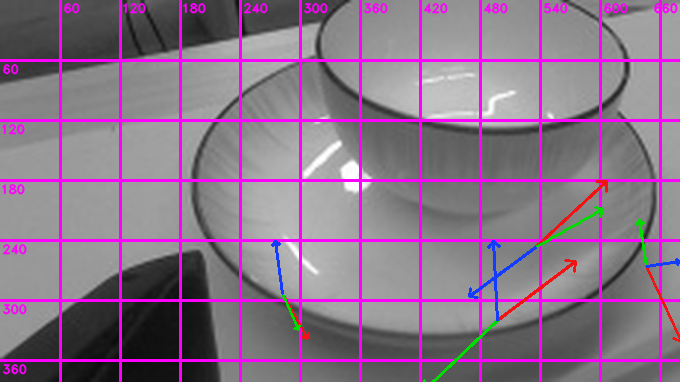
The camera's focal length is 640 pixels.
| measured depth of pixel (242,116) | 29.0 cm |
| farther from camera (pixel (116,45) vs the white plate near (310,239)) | pixel (116,45) |
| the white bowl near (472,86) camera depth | 28.3 cm |
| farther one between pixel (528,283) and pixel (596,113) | pixel (528,283) |
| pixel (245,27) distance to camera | 151.9 cm |
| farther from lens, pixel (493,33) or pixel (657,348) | pixel (493,33) |
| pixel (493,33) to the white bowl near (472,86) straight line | 2.4 cm |
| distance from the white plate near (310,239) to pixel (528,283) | 8.8 cm |
